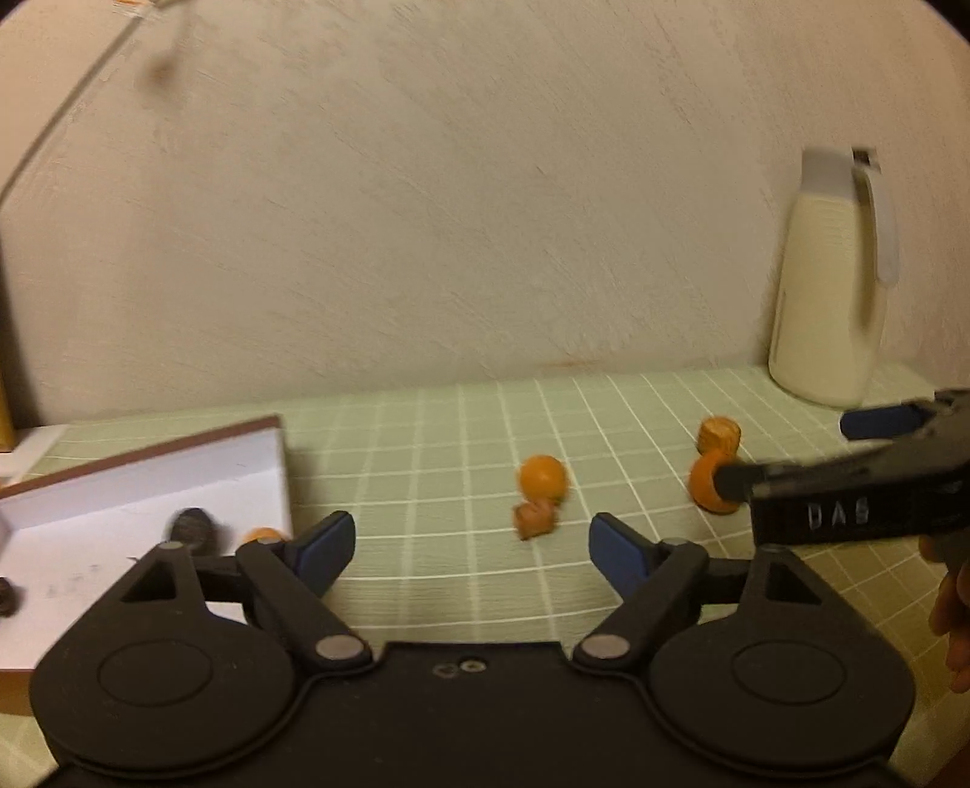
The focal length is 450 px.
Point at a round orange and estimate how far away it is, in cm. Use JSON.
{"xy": [544, 477], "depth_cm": 27.8}
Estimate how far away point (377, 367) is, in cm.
47.2
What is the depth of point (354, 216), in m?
0.400
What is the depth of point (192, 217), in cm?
37.8
